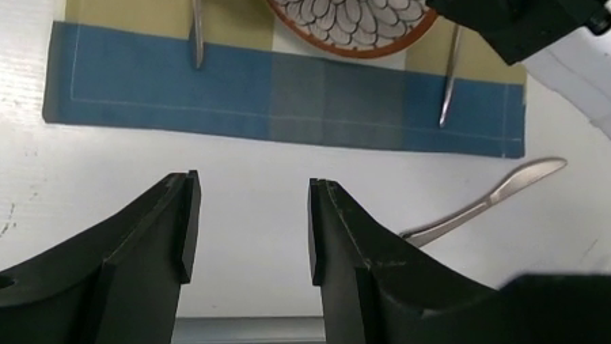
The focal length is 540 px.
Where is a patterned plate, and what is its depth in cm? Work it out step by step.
Pixel: (363, 14)
Opposite edges: (269, 2), (433, 23)
Apparent size = sqrt((433 - 269)**2 + (23 - 2)**2) = 165 px
True size ~ 15.7 cm
Distance = focal length * true size / apparent size = 540 * 15.7 / 165 = 51.4 cm
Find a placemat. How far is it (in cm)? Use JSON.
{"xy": [122, 70], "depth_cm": 44.2}
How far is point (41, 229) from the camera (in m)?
0.424
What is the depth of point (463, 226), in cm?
54.5
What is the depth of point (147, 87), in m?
0.448
